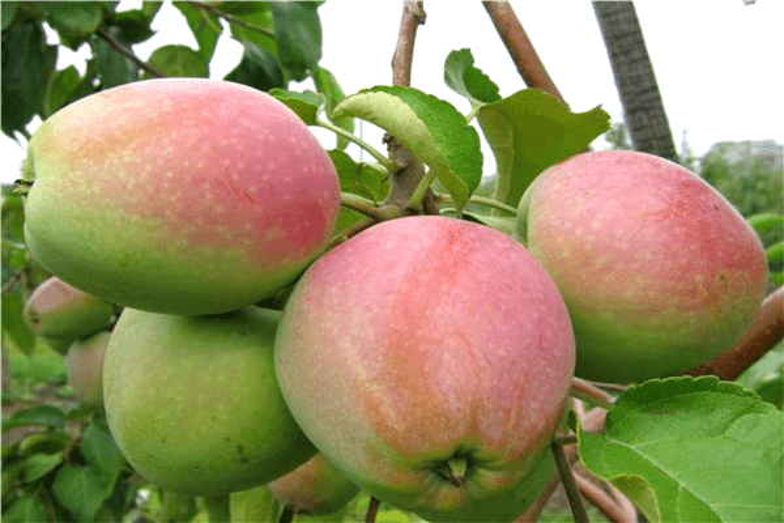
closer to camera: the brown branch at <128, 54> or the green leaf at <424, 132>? The nearer one is the green leaf.
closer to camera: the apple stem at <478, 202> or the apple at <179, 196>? The nearer one is the apple.
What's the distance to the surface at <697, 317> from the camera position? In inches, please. The camera is 13.8in from the surface at <697, 317>.
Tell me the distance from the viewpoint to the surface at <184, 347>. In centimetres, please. 36.7cm.
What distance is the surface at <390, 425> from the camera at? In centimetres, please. 32.3cm, roughly.
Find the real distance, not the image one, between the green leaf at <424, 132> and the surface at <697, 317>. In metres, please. About 0.087m.
